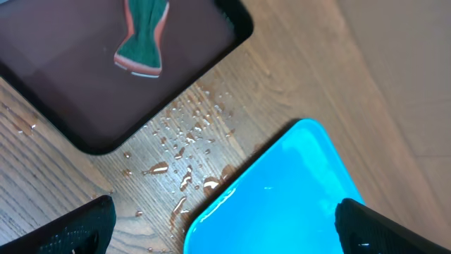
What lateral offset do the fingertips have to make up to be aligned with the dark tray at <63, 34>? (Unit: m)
0.176 metres to the left
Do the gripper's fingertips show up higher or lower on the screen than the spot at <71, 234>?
higher
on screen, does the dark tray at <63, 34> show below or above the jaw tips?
above
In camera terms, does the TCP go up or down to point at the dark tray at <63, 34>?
up
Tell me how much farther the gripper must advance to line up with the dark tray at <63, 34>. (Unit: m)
0.194 metres
